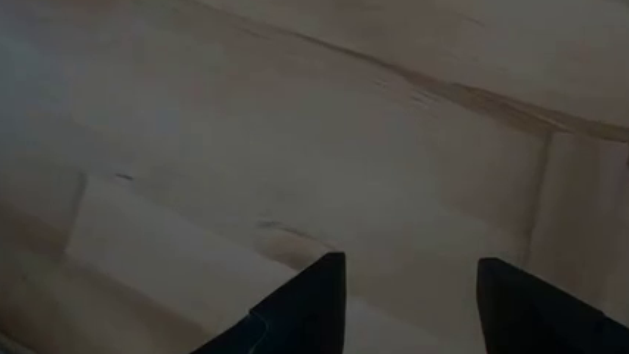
<question>Straight-line distance, the surface at (319, 269) to the surface at (215, 80)? Reply in plain English.</question>
<answer>approx 0.145 m</answer>
<question>For this image, determine the depth of the surface at (563, 172). Reply in plain English.</question>
<answer>It's 0.155 m away.</answer>
<question>Estimate the true distance between the surface at (540, 334) and the surface at (93, 107). Reply in plain English.</question>
<answer>I'd say 0.228 m.</answer>
